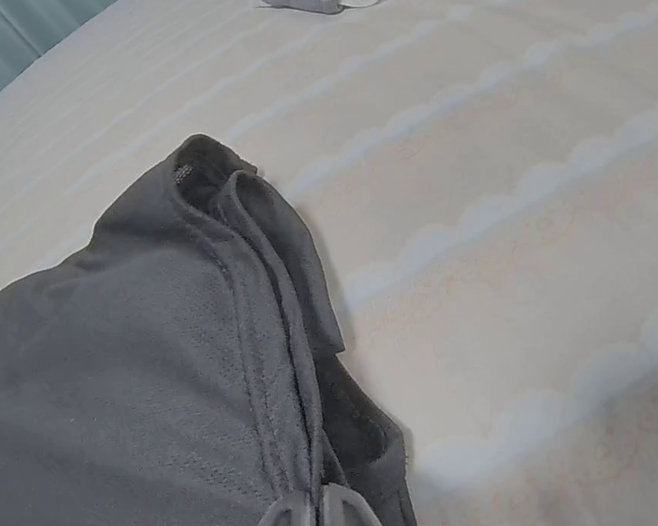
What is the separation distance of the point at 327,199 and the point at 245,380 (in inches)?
3.78

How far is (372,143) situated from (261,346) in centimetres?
12.2

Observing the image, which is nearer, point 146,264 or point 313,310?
point 313,310

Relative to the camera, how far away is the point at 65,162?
1.149 feet

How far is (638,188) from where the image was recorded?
0.136m

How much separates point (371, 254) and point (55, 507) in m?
0.172

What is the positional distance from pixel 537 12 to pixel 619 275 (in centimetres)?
19.9

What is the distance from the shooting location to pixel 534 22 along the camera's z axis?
21.7 cm

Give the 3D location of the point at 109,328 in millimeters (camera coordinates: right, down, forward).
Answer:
(-98, 28, 161)

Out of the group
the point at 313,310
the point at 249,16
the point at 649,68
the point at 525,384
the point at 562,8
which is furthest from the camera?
the point at 249,16

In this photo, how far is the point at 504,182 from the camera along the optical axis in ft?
0.524

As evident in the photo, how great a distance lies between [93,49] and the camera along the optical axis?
64.4cm

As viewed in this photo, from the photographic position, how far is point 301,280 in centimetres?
14.7

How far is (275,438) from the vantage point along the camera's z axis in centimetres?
11.5

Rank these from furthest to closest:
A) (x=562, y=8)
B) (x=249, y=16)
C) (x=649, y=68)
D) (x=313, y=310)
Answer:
(x=249, y=16)
(x=562, y=8)
(x=649, y=68)
(x=313, y=310)

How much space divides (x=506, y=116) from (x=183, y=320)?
17.4cm

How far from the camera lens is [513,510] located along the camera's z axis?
0.097 metres

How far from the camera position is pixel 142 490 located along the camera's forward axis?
0.120m

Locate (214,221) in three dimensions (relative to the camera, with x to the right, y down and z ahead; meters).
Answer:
(-0.046, -0.017, 0.158)

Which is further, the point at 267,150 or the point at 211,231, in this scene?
the point at 267,150

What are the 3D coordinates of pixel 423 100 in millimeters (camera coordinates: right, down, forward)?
(52, -88, 206)

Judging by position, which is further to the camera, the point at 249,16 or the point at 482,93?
the point at 249,16
